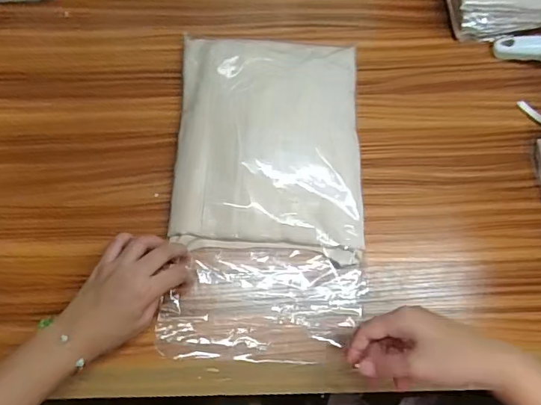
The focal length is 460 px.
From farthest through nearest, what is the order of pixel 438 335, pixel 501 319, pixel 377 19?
pixel 377 19 > pixel 501 319 > pixel 438 335

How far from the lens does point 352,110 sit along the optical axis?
562 millimetres

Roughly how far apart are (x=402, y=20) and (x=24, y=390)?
613mm

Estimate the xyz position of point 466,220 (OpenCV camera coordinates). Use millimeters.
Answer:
(226, 21, 553)

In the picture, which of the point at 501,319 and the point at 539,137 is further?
the point at 539,137

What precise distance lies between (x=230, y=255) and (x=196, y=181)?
0.293ft

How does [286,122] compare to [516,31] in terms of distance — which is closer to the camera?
[286,122]

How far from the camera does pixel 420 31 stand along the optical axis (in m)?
0.63

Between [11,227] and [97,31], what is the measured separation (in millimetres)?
283

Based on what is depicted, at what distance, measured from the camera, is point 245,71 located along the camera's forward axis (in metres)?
0.53

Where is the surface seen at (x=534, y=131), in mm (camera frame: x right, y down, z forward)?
(317, -86, 582)

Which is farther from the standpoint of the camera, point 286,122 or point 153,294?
point 286,122

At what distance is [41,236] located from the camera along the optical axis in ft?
1.69

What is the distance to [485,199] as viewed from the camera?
559mm

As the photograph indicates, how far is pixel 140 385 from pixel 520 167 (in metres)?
0.49

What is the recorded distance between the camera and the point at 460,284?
529 mm

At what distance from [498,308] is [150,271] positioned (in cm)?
37.9

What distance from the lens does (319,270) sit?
51.1 centimetres

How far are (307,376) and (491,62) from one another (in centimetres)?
45.3

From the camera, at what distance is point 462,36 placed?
607 millimetres

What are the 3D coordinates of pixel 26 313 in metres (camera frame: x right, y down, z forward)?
(-0.273, 0.124, 0.503)

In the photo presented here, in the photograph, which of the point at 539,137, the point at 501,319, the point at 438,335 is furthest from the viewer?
the point at 539,137

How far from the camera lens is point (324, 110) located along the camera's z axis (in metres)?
0.54
